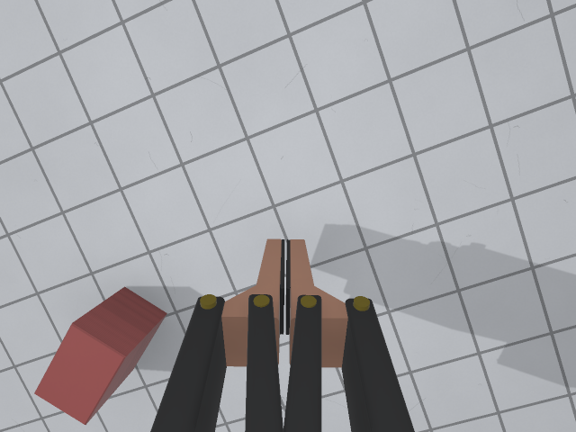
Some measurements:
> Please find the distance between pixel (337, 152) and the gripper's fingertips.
Approximately 51mm.
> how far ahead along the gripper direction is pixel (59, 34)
Approximately 57mm.
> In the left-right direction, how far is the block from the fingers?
70mm to the left.
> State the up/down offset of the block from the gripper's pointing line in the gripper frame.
28mm down.
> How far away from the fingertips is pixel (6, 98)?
Approximately 145mm.
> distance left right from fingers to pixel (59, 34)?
97mm to the left.
